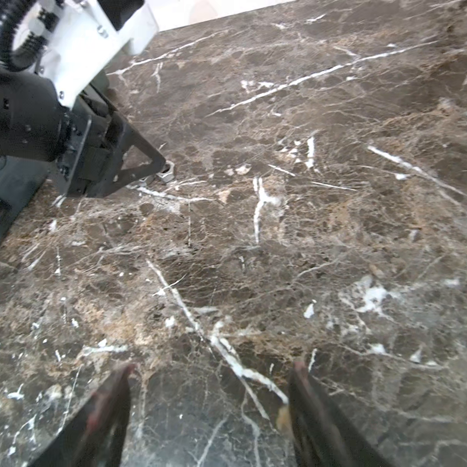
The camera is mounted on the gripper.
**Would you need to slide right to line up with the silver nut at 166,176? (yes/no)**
no

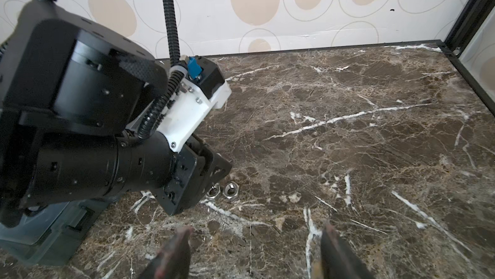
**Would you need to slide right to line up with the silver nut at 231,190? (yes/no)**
no

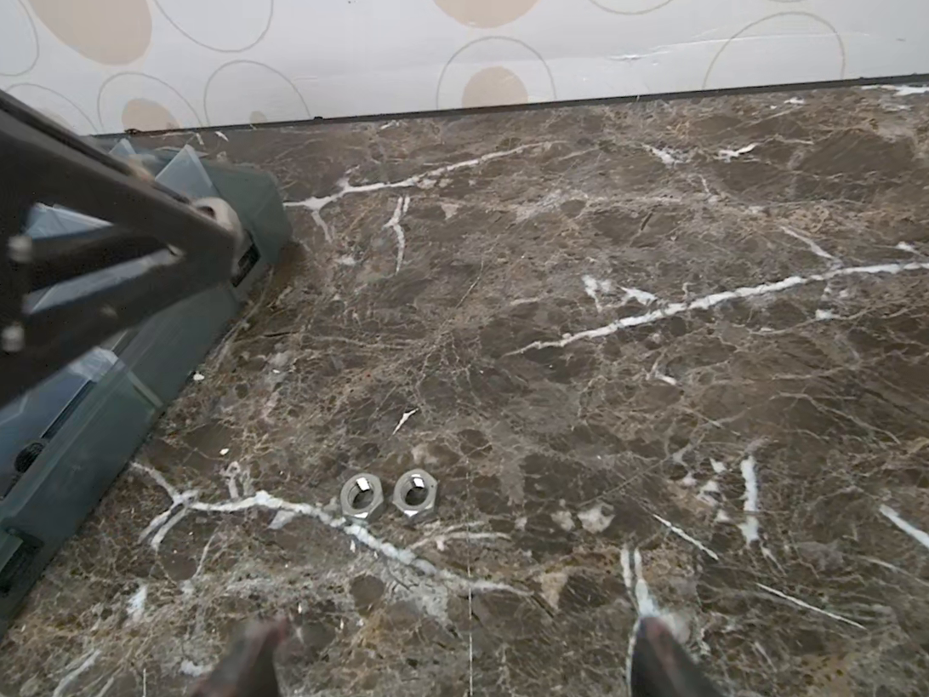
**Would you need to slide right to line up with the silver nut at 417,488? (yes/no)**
no

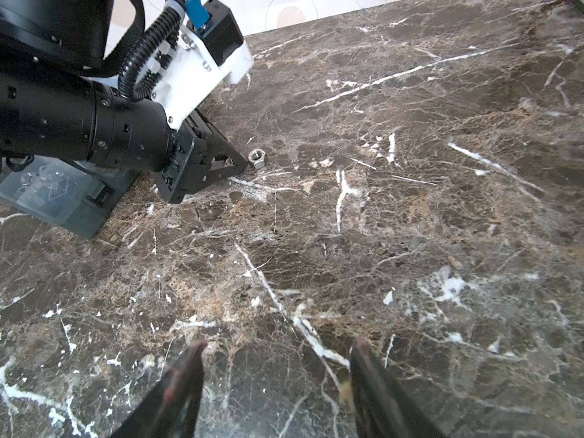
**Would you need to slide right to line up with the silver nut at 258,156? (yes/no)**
no

